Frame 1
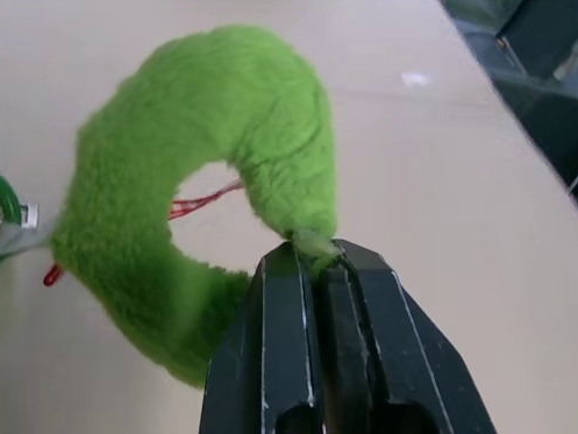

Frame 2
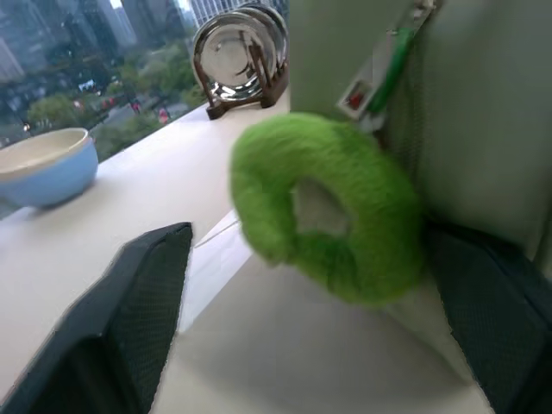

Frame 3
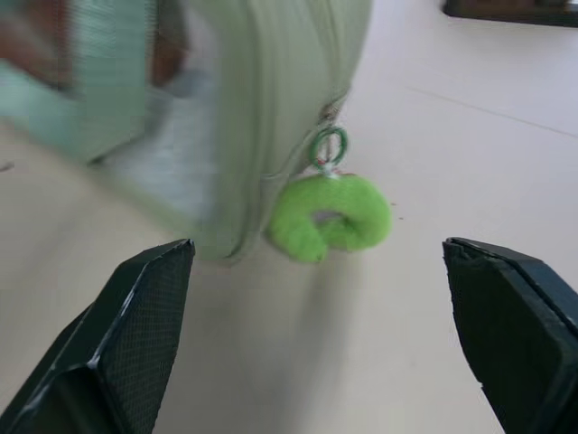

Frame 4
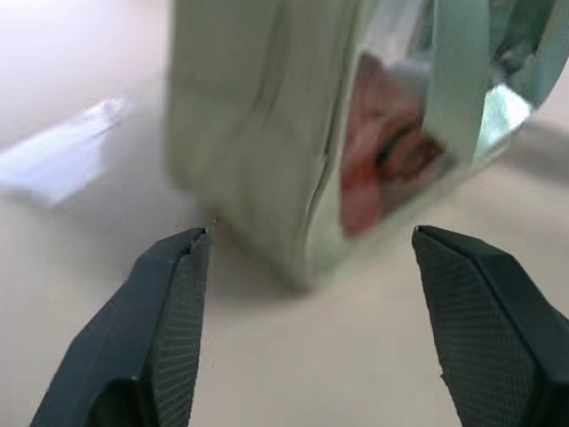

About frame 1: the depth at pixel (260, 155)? The camera sees pixel (260, 155) at a depth of 9.4 centimetres.
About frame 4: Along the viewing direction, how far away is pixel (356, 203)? The picture puts pixel (356, 203) at a depth of 19.8 centimetres.
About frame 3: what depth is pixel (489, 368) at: Looking through the camera, pixel (489, 368) is about 7.6 centimetres away.
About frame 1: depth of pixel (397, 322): Pixel (397, 322) sits 6.7 centimetres from the camera.
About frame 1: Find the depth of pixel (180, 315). The distance from the camera to pixel (180, 315) is 8.7 centimetres.
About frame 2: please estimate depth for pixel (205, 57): The camera is separated from pixel (205, 57) by 55.0 centimetres.
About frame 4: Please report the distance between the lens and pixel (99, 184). The estimated depth of pixel (99, 184) from the camera is 24.5 centimetres.
